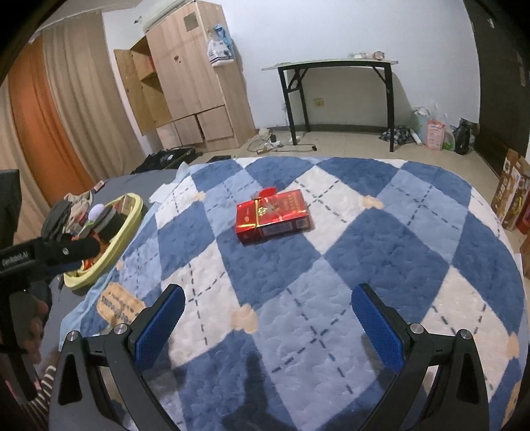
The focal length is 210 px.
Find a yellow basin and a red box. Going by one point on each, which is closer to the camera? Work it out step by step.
Yellow basin: at (130, 228), depth ≈ 42.4 cm
Red box: at (274, 214), depth ≈ 29.1 cm
Depths: 29.1 < 42.4
Closer to the camera: red box
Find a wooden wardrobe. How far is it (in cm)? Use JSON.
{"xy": [192, 83], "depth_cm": 162.1}
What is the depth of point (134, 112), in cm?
178.5
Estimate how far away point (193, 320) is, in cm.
22.7
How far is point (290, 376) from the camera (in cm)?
14.9
